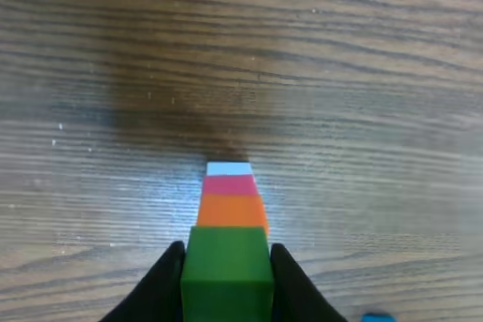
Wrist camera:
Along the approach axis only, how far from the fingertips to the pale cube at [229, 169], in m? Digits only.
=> 0.075
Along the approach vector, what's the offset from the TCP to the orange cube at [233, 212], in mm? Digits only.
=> 23
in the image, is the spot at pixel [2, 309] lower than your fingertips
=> yes
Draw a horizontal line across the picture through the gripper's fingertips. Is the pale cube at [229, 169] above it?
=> yes
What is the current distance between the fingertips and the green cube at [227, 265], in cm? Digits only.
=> 1.1
